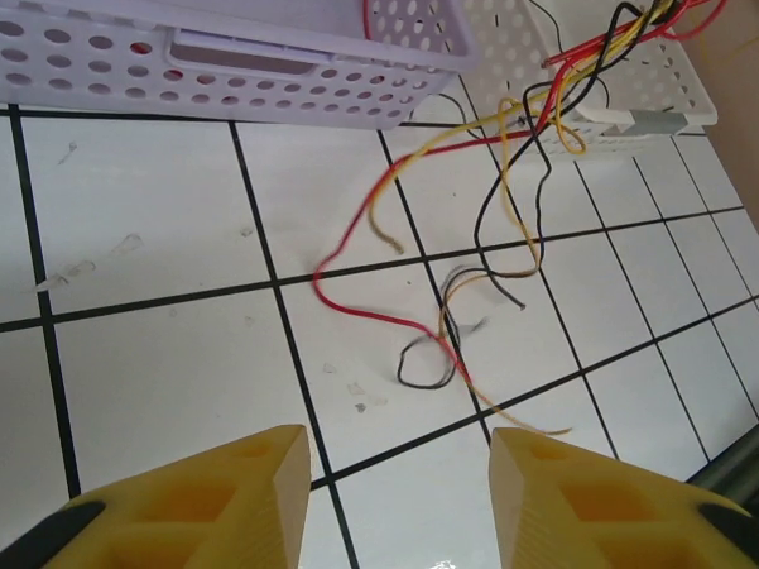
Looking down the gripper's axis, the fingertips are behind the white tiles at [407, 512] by 3.9 in.
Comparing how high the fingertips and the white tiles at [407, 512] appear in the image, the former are higher.
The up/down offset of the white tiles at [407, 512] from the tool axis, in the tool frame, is 5.8 in down.
